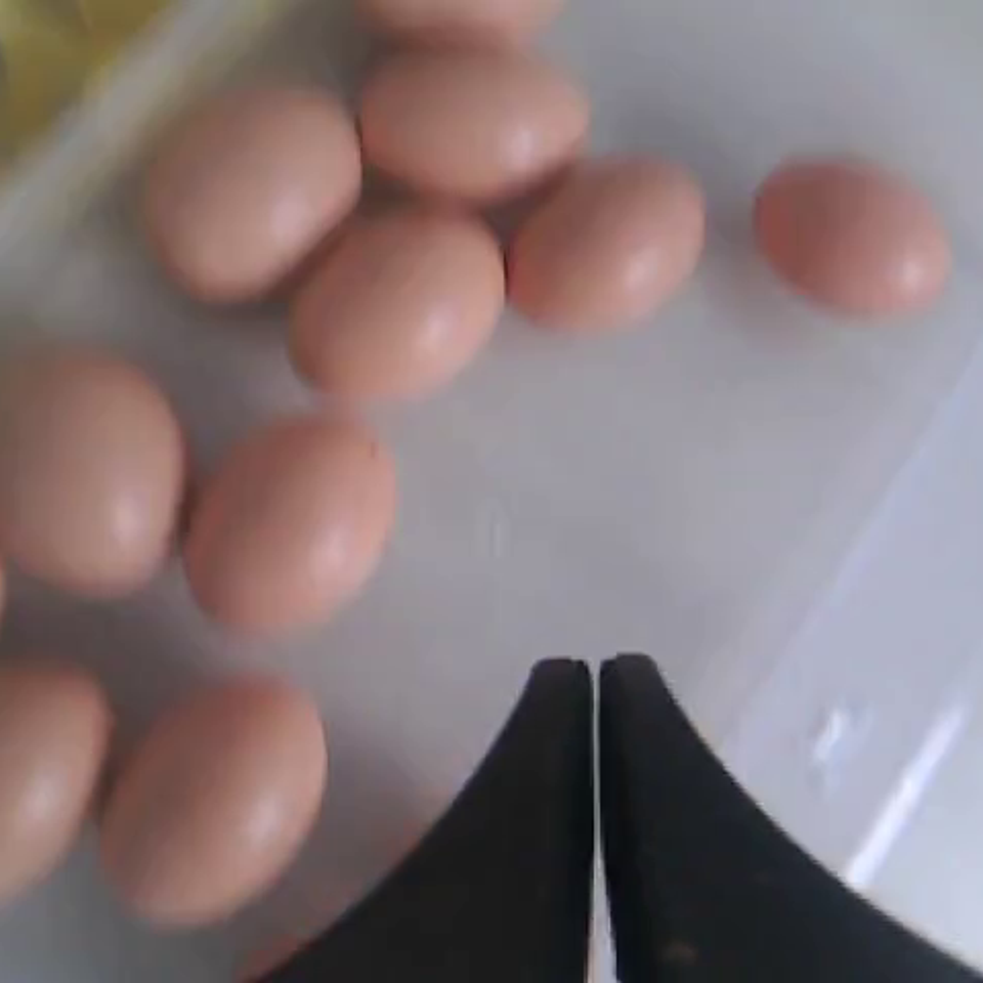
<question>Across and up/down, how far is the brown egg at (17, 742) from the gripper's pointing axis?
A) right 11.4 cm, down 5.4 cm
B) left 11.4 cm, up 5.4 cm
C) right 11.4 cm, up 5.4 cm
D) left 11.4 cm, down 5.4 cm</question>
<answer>D</answer>
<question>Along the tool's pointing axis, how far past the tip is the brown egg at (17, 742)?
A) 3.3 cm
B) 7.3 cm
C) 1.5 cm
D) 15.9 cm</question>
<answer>B</answer>
